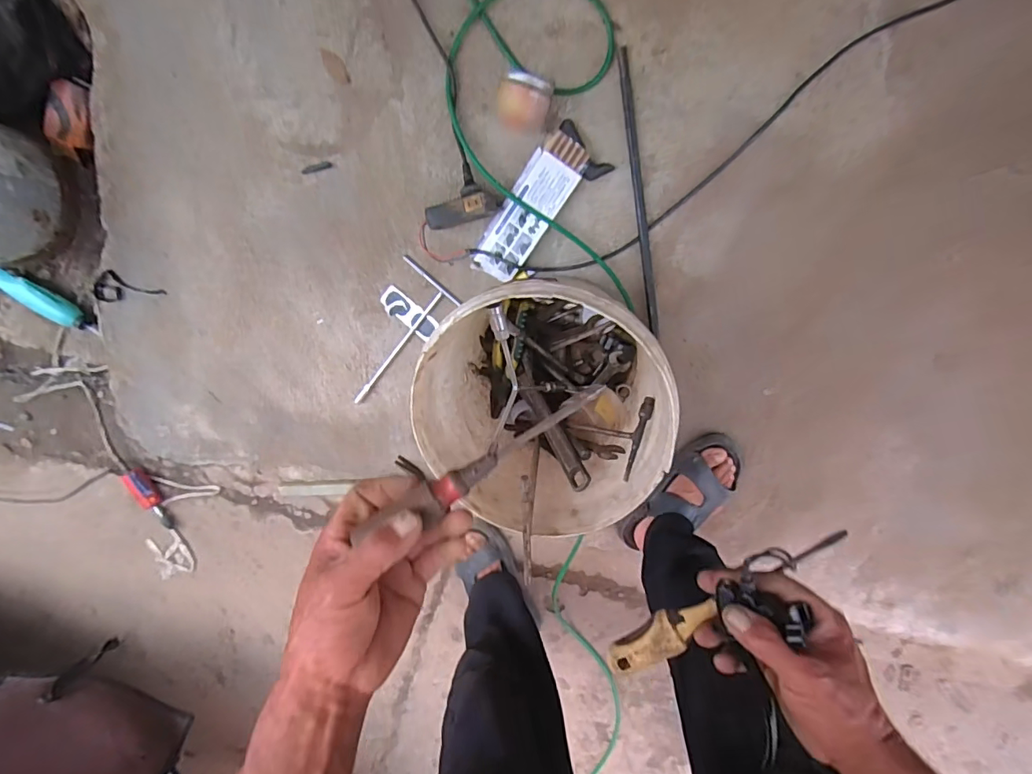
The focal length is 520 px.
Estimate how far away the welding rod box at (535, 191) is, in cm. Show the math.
Edge pixels: (574, 140), (486, 273)
True size ≈ 26.4 cm
Size in pixels = sqrt((574 - 486)^2 + (273 - 140)^2) = 159 px
Depth = focal length * true size / size in pixels = 520 * 26.4 / 159 = 86.3 cm
